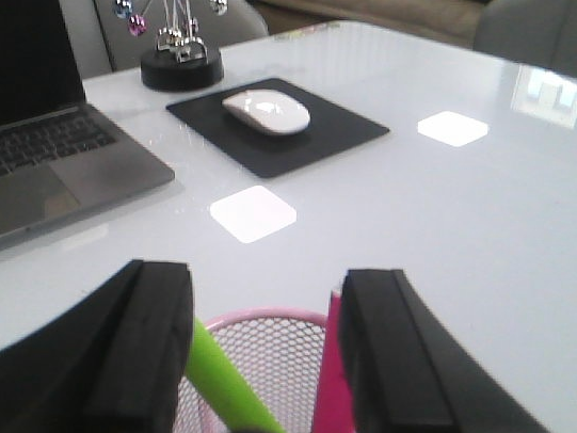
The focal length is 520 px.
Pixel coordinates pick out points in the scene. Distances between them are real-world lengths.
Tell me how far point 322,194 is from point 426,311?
350 mm

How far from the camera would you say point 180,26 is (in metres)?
0.646

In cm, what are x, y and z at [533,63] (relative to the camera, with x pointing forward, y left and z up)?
(94.9, -44.3, 27.7)

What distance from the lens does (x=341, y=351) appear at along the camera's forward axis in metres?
0.114

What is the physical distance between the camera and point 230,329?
7.87 inches

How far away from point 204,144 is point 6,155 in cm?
18.1

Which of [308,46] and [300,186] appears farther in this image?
[308,46]

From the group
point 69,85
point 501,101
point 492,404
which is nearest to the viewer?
point 492,404

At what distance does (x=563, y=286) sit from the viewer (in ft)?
1.192

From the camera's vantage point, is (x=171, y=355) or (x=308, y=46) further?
(x=308, y=46)

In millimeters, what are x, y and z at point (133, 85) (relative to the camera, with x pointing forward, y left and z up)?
(646, 195, 165)

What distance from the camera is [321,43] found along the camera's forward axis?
0.796 meters

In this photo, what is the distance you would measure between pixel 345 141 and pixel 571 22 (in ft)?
2.093

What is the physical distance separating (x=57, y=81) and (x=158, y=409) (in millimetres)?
550

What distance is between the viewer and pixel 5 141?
496mm

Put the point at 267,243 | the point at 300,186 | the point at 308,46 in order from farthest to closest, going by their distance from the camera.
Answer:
the point at 308,46 > the point at 300,186 > the point at 267,243

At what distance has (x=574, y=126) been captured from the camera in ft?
1.837

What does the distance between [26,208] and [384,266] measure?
27.8 centimetres

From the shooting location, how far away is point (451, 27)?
4.006 ft

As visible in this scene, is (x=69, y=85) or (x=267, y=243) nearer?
(x=267, y=243)

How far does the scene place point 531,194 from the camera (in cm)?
45.2

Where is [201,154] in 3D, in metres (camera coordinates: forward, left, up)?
(0.503, 0.085, 0.061)

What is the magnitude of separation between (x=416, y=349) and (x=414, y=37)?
80.9 centimetres
